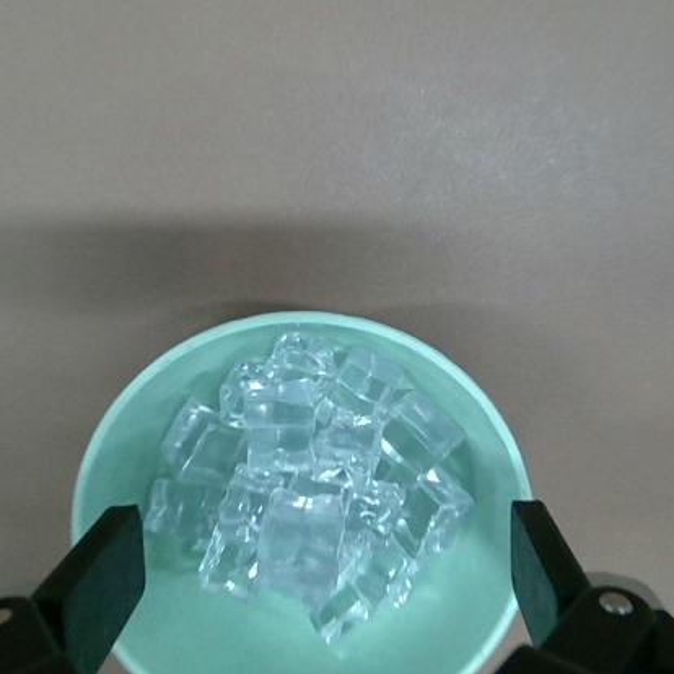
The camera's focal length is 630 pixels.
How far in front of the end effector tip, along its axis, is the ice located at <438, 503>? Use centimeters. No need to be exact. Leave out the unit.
4
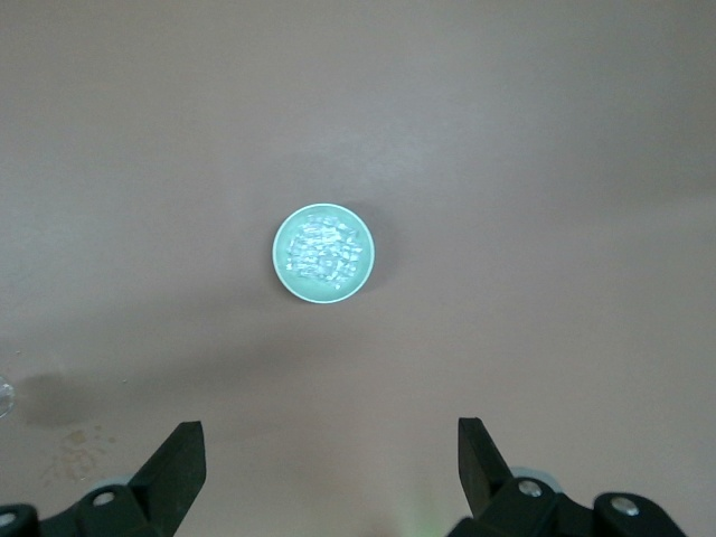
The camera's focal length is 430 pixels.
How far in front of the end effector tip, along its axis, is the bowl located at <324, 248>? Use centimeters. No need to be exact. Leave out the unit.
44
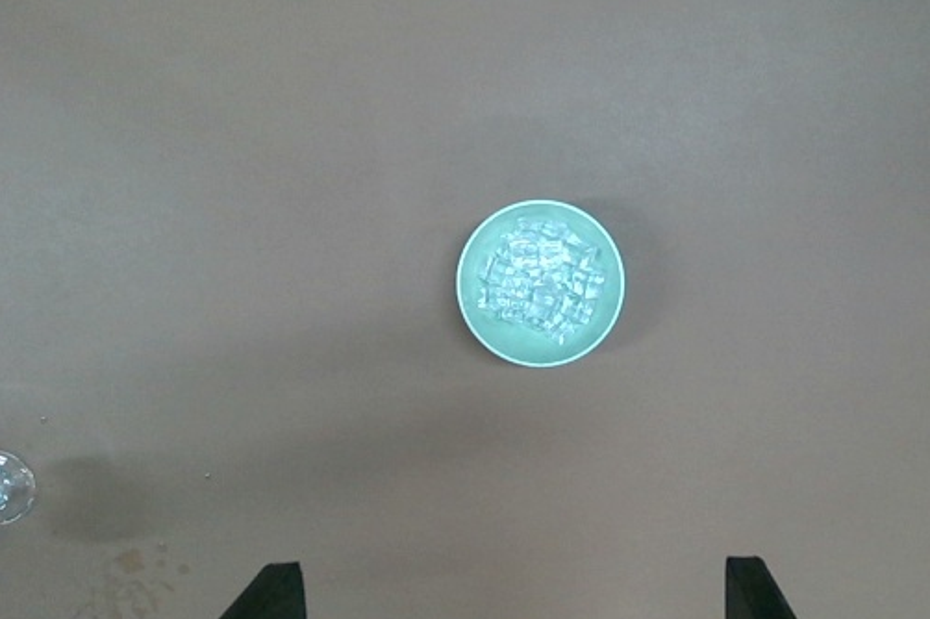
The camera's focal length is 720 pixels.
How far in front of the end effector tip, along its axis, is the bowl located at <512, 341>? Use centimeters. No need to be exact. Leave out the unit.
44
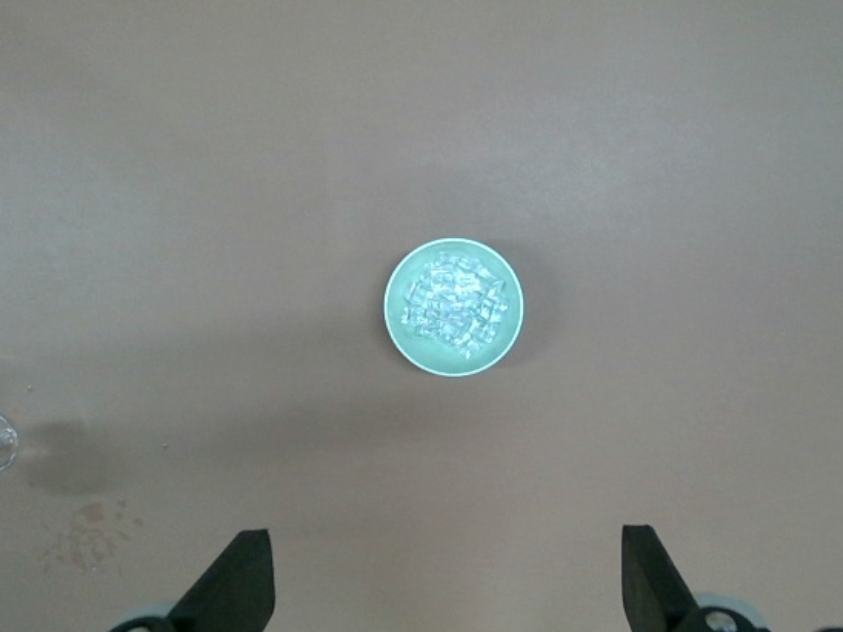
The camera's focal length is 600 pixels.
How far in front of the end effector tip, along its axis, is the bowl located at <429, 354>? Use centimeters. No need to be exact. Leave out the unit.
43
